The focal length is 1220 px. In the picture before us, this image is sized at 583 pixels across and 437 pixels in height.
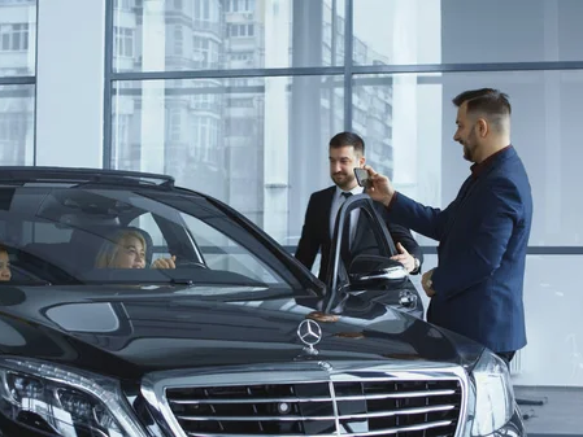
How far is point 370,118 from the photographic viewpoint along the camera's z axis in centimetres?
1011

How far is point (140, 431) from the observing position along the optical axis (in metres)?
3.27

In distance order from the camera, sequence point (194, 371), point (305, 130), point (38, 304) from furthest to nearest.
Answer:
point (305, 130)
point (38, 304)
point (194, 371)

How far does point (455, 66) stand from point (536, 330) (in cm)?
222

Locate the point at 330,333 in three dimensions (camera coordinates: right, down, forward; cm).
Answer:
(12, 37, 390)

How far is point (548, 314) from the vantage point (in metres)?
9.68

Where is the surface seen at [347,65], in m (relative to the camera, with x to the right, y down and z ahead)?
(0.46, -1.26, 10.08)

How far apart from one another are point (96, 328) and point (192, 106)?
6.91m

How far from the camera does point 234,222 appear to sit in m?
5.48

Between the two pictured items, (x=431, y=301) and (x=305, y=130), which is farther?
(x=305, y=130)

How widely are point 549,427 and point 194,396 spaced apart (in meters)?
6.71

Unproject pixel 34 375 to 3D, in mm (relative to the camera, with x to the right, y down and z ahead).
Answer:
(-712, 435, 3389)

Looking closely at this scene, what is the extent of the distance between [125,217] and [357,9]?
18.1 feet

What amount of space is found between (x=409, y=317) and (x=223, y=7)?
643cm

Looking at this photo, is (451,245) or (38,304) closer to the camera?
(38,304)

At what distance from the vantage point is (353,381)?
355cm

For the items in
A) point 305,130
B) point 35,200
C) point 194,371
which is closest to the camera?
point 194,371

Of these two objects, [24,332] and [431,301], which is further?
[431,301]

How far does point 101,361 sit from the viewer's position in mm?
3419

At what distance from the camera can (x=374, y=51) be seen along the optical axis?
399 inches

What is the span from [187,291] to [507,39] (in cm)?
616

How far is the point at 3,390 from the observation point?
3428mm

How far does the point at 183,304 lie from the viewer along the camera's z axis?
4161 millimetres
